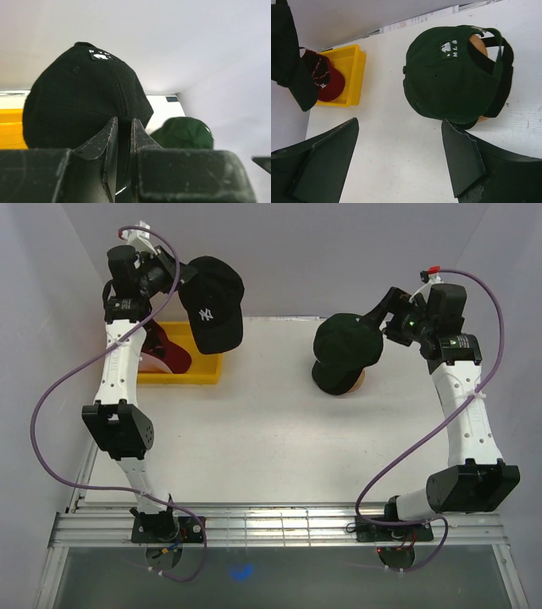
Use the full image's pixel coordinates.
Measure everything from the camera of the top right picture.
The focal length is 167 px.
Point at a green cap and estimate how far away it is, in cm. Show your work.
Location: (449, 80)
Edges: (403, 69), (511, 82)
Apparent size = √((511 − 403)² + (82 − 69)²) = 109 px
Real size ≈ 16.9 cm
Distance = focal length × real size / apparent size = 167 × 16.9 / 109 = 25.9 cm
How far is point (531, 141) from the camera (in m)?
0.361
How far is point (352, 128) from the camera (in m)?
0.133
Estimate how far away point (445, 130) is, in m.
0.134
